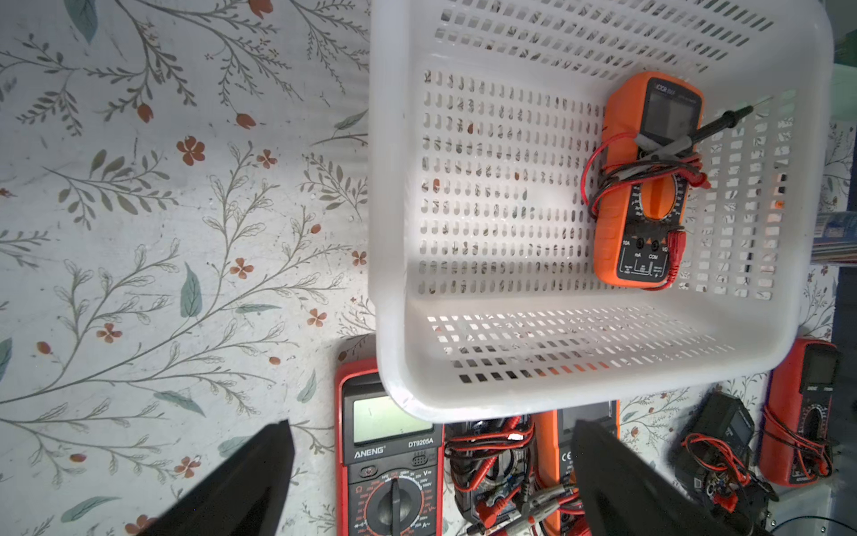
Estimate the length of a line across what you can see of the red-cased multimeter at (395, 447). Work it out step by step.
Physical size ≈ 8.4 cm
Opposite edges: (336, 447), (442, 447)
Apparent size = 442 − 336 = 106 px
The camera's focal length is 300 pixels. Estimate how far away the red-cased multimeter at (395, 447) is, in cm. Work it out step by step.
Depth = focal length × physical size / apparent size = 300 × 8.4 / 106 = 23.8 cm
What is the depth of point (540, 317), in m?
0.264
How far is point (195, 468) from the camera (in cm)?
21.9
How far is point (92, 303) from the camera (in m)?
0.193
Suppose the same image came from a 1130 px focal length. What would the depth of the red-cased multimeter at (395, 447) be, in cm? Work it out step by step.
Depth = focal length × physical size / apparent size = 1130 × 8.4 / 106 = 89.5 cm
